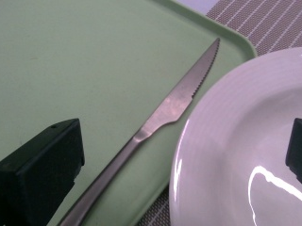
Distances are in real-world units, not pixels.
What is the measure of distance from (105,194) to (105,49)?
5.61 inches

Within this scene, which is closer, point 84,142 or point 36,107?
point 84,142

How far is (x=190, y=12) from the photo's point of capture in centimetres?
21.0

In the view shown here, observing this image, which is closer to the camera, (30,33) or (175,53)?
(175,53)

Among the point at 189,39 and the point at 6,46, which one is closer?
the point at 189,39

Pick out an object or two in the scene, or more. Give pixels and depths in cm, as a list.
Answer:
- plate (267,141): 14.8 cm
- knife (163,117): 17.8 cm

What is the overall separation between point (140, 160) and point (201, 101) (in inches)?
2.71

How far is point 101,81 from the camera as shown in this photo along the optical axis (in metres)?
0.204

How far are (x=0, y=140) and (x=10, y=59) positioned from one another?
0.092m

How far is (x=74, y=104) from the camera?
199 millimetres

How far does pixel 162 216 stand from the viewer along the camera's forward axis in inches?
5.88

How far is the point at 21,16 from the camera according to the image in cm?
25.6

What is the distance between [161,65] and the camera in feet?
0.657

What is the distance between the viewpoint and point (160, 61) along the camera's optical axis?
202mm

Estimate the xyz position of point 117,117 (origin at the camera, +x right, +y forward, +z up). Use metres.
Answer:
(-0.030, 0.187, -0.004)

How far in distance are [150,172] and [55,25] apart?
20.0cm

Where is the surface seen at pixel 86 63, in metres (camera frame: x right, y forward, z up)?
(-0.066, 0.215, 0.051)

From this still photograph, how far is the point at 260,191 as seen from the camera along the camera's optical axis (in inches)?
5.44
